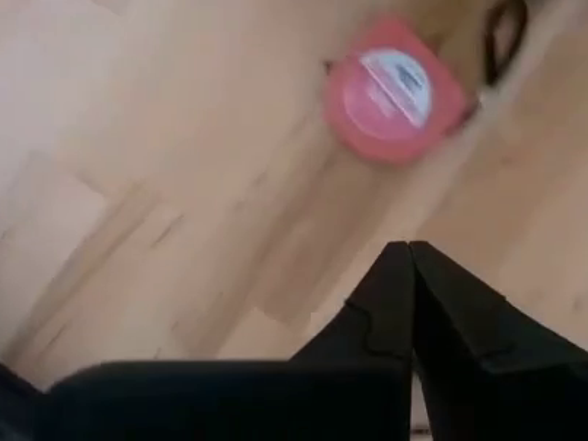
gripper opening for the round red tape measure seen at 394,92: 6 centimeters
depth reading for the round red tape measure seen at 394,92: 23 centimeters
